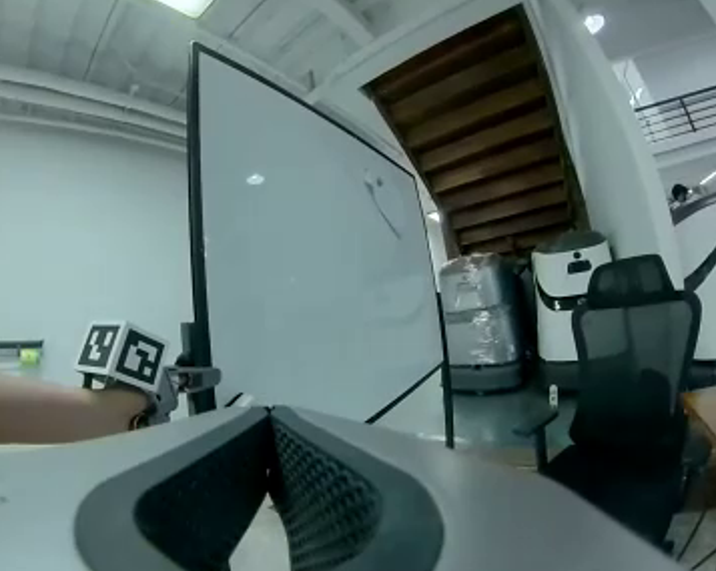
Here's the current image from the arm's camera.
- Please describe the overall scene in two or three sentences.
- The view shows an indoor space with pale walls, a large framed whiteboard and the underside of a brown staircase. A black office chair stands on the right, near a white machine and another wrapped in clear plastic. In the foreground are the dark, textured fingers of a gripper, and on the left an arm is visible near a cube bearing black-and-white markers.
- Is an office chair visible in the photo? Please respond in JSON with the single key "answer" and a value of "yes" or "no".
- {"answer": "yes"}
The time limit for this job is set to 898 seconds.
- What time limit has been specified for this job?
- 898 seconds
- Note to self: check how much farther the spot at (526, 397) is from the camera than the white panel at (307, 273). Use metres.
- About 1.35 meters.
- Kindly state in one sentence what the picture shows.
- The picture shows an indoor workspace seen from behind a gripper, with a large whiteboard, a staircase and a black office chair.
